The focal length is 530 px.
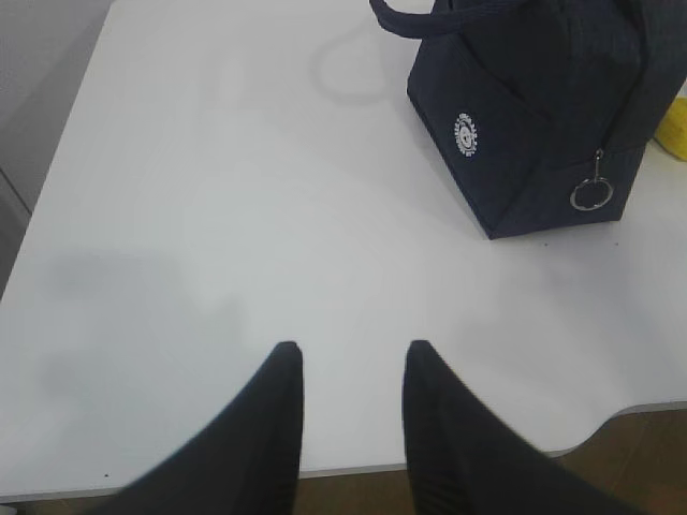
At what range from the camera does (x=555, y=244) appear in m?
0.341

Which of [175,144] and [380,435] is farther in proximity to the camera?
[175,144]

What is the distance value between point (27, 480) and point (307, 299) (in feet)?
0.532

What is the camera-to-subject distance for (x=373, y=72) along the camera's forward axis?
45.4 cm

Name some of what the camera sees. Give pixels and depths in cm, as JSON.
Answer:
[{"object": "bag", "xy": [537, 117], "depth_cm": 28.3}]

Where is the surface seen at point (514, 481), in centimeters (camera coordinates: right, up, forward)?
(2.2, -3.1, 6.7)

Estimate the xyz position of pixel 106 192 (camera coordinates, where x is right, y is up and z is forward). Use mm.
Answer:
(-161, 32, 362)

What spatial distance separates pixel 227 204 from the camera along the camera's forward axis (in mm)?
360

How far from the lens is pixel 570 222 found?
336mm

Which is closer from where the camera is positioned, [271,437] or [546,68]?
[271,437]

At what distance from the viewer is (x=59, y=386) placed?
27.9 centimetres

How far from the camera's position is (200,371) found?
28.6cm

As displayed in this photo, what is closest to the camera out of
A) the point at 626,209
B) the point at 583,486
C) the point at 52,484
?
the point at 583,486

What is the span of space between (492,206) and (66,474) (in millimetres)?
277

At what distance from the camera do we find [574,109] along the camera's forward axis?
0.267 m

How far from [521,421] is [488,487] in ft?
0.743

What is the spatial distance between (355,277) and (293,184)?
9.0cm

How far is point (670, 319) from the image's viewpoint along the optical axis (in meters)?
0.310
